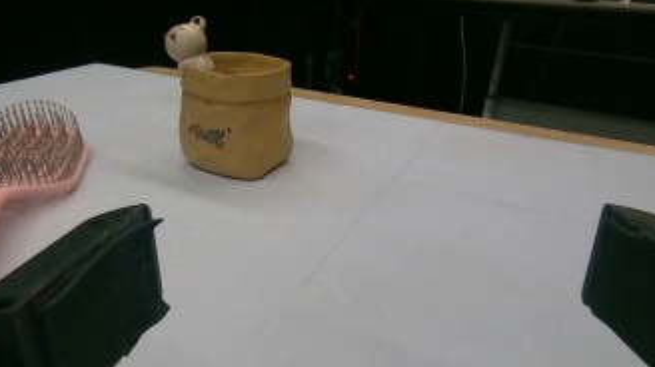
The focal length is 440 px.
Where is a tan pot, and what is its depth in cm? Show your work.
Pixel: (234, 116)
Opposite edges: (180, 105), (290, 88)
Apparent size = sqrt((290 - 180)^2 + (105 - 88)^2) = 111 px
True size: about 8.1 cm
Depth = focal length * true size / apparent size = 440 * 8.1 / 111 = 32.1 cm
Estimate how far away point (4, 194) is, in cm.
25.3
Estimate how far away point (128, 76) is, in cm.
56.8
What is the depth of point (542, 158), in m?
0.37
